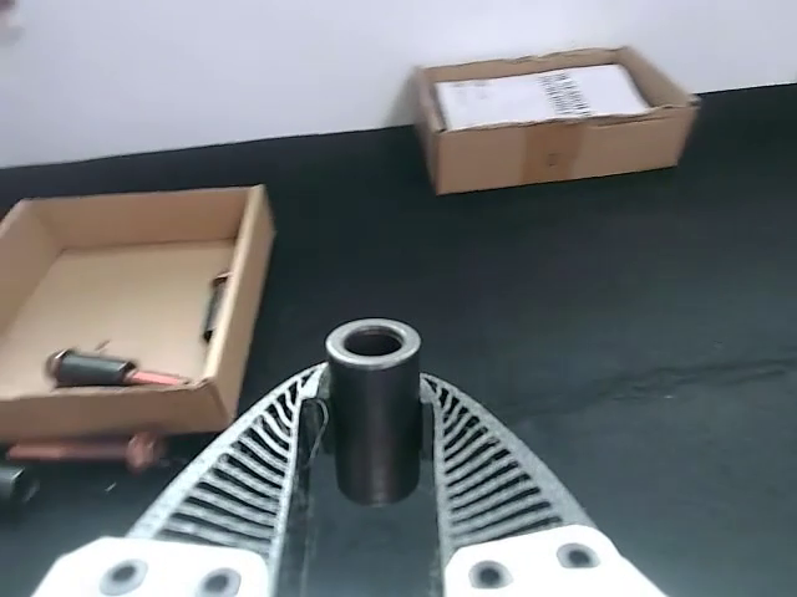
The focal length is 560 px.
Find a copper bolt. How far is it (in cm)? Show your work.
Position in the image: (142, 450)
Opposite edges: (38, 461), (164, 450)
Apparent size = √((164 - 38)² + (461 - 450)²) = 126 px
Actual size ≈ 6.1 cm
Distance from the camera = focal length · actual size / apparent size = 560 · 6.1 / 126 = 27.1 cm
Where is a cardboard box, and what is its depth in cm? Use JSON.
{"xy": [106, 274], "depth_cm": 36.8}
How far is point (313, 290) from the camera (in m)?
0.349
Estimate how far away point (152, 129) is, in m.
0.475
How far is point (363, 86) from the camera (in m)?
0.471
